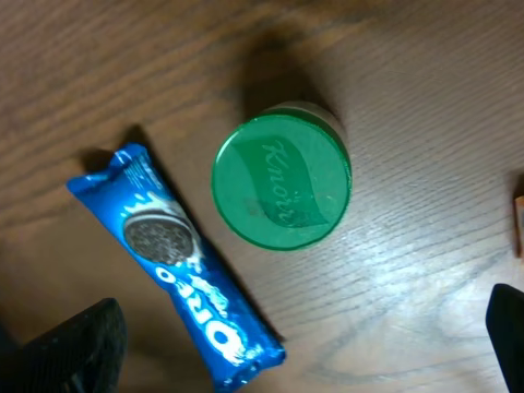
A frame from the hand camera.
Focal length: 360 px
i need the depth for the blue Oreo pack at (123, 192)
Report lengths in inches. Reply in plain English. From the viewpoint of this photo, the blue Oreo pack at (123, 192) is 9.2 inches away.
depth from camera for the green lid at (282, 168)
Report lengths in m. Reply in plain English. Looking through the camera, the green lid at (282, 168) is about 0.159 metres away.
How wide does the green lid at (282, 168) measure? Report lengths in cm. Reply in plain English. The true width of the green lid at (282, 168) is 6.5 centimetres.
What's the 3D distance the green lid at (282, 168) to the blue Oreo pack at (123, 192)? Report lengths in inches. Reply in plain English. distance from the green lid at (282, 168) to the blue Oreo pack at (123, 192) is roughly 5.2 inches
